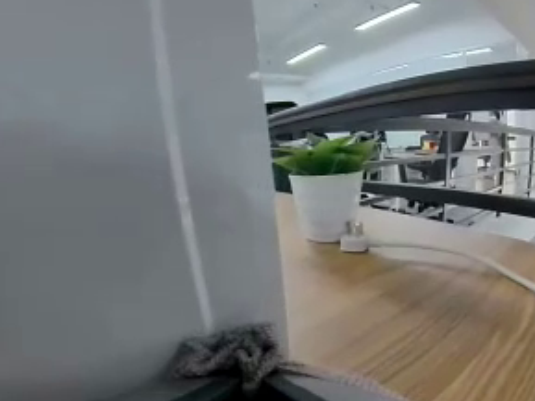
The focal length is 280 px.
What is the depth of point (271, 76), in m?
5.02
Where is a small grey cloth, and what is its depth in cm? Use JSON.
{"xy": [245, 352], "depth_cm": 10.9}
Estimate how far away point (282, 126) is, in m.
0.95
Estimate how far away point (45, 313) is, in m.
0.08
